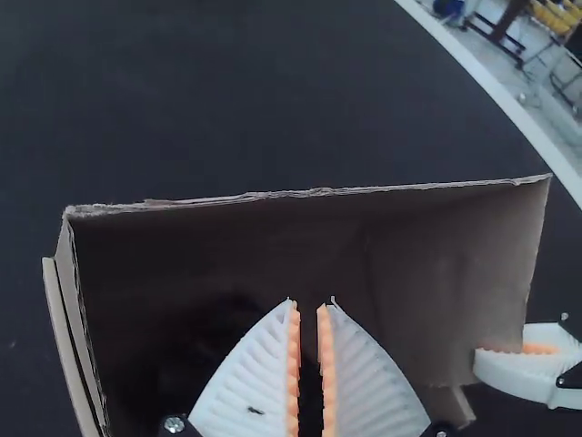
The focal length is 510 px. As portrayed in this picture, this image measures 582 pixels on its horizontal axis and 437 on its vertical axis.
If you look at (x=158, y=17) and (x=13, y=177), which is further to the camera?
(x=158, y=17)

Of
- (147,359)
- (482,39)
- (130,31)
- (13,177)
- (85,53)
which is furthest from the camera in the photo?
(482,39)

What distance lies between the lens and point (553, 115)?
3.10 metres

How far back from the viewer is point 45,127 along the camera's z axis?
34.3 centimetres

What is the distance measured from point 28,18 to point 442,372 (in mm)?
532

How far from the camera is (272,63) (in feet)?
1.74

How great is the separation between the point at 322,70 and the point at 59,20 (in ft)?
1.05

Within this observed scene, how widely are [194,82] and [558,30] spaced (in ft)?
11.61

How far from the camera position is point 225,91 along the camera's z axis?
460 mm

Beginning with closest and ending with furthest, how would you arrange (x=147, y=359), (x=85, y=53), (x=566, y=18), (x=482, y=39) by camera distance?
(x=147, y=359) → (x=85, y=53) → (x=566, y=18) → (x=482, y=39)

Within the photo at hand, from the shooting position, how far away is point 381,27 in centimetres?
74.0

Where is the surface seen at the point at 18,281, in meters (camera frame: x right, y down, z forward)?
(-0.183, 0.034, 0.258)

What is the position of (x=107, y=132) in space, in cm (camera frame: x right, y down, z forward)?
(-16.5, -7.6, 36.7)

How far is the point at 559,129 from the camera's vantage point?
2.96 metres

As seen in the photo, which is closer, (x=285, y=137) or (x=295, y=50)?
(x=285, y=137)

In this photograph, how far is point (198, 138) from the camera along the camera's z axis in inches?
15.88

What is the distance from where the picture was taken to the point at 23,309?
0.25 meters

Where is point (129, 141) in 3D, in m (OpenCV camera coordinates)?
(-0.146, -0.068, 0.371)

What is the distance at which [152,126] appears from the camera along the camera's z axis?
392mm

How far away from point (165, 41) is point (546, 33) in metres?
3.99

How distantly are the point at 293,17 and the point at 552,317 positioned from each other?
19.67 inches

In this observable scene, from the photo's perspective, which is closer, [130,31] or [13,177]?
[13,177]

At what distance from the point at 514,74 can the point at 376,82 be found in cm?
315.6
